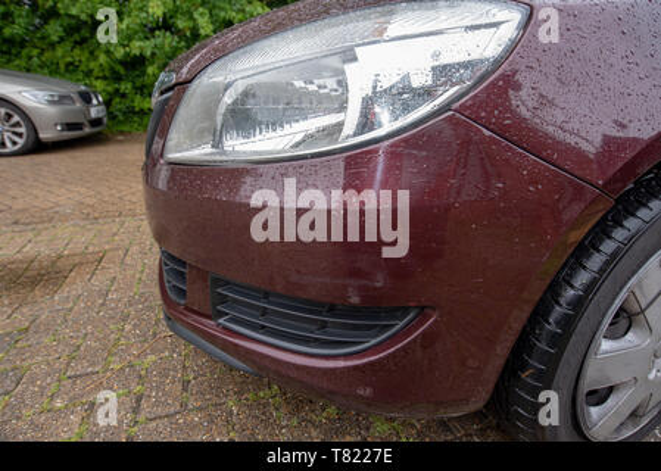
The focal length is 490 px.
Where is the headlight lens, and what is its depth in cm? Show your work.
Position in the image: (49, 97)
Endpoints: (21, 93), (74, 102)
Size in the image = sqrt((74 - 21)^2 + (102 - 93)^2) = 54 px
Physical size: about 44.2 cm
Depth = focal length * physical size / size in the image = 490 * 44.2 / 54 = 401.1 cm
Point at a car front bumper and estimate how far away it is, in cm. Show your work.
Position in the image: (440, 273)
Endpoints: (158, 242), (560, 264)
Size in the image = sqrt((560 - 158)^2 + (264 - 242)^2) = 403 px
Physical size: about 67.5 cm
Depth = focal length * physical size / size in the image = 490 * 67.5 / 403 = 82.1 cm
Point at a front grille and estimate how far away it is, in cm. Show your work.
Position in the image: (304, 320)
Endpoints: (212, 306), (405, 326)
Size in the image = sqrt((405 - 212)^2 + (326 - 306)^2) = 194 px
Physical size: about 36.8 cm
Depth = focal length * physical size / size in the image = 490 * 36.8 / 194 = 92.9 cm
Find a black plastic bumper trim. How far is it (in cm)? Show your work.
Position in the image: (205, 345)
Endpoints: (164, 317), (258, 376)
Size in the image = sqrt((258 - 164)^2 + (376 - 317)^2) = 111 px
Physical size: about 24.8 cm
Depth = focal length * physical size / size in the image = 490 * 24.8 / 111 = 109.5 cm
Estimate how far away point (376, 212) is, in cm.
77.7
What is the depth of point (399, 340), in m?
0.85
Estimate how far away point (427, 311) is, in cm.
83.5
